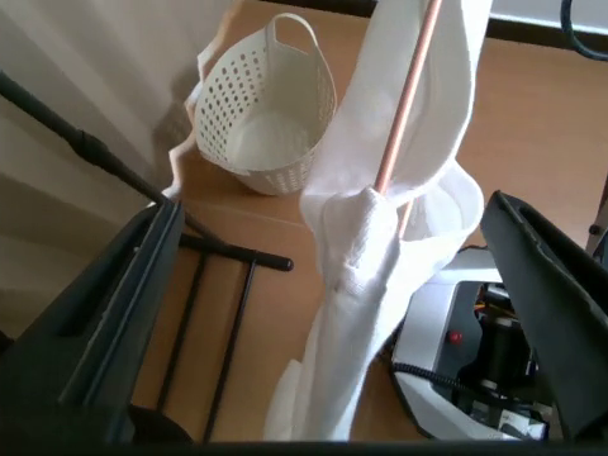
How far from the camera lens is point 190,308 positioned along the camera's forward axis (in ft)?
4.254

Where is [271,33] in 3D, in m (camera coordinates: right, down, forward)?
(-0.089, -0.531, 1.121)

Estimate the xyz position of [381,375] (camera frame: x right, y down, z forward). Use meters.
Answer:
(0.217, 0.414, 1.153)

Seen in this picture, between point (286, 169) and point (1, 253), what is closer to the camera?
point (1, 253)

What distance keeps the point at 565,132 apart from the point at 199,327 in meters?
1.308

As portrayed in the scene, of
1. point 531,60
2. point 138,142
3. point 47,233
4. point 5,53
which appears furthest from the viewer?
point 531,60

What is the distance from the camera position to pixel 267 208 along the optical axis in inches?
52.82

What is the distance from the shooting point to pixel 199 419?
3.987 ft

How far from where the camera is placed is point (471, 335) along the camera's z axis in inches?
37.54

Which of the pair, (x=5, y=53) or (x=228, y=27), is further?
(x=228, y=27)

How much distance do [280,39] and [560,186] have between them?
0.960 metres

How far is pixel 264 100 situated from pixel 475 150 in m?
0.708

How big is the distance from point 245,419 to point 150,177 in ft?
2.535

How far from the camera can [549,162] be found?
1.290 m

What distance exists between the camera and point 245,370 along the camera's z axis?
1228mm

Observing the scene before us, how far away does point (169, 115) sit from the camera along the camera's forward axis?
1.286 meters

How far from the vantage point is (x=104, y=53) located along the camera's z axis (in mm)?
927

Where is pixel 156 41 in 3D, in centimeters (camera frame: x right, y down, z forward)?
(-40.4, -51.1, 111.7)

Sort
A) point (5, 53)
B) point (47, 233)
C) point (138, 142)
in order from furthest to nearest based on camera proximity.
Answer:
point (138, 142) → point (47, 233) → point (5, 53)

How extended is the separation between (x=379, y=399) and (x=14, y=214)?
0.996 m

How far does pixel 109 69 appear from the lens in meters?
0.957

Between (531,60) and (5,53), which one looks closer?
(5,53)

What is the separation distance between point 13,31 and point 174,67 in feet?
1.952
